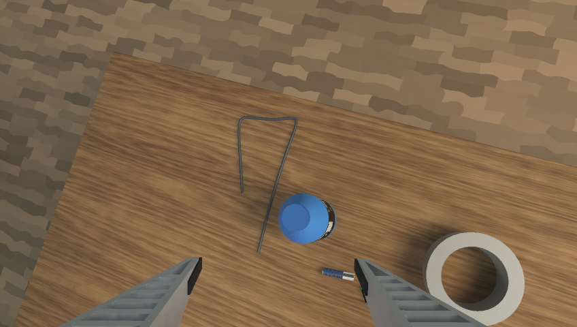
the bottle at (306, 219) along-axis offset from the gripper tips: 10.1 in
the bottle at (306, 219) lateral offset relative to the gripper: right 1.1 in
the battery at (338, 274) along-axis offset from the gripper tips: 14.0 in
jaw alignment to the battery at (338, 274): right 3.2 in / down 6.8 in
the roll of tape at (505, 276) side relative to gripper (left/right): right
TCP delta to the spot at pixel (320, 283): right 2.3 in / down 7.5 in / forward 14.5 in
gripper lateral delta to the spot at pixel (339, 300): right 3.2 in
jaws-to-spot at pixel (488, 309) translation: right 9.8 in / down 7.0 in / forward 10.6 in
